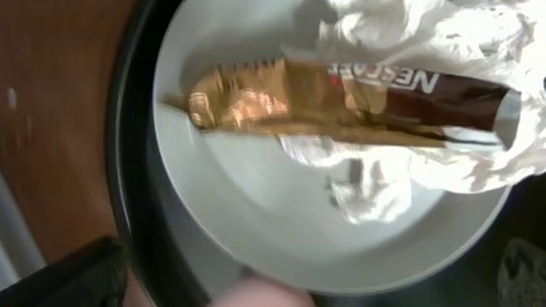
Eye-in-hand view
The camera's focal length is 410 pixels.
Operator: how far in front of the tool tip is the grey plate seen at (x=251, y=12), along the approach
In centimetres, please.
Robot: Around 14.0 centimetres
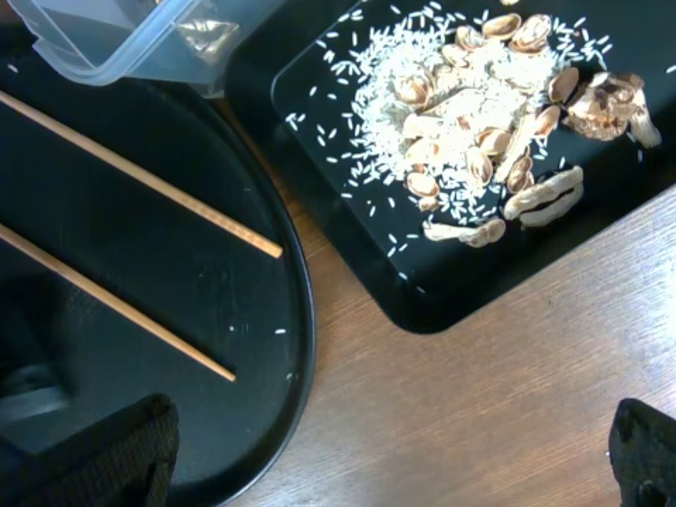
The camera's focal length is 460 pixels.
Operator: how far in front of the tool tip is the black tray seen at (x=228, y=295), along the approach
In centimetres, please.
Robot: Around 20.0 centimetres
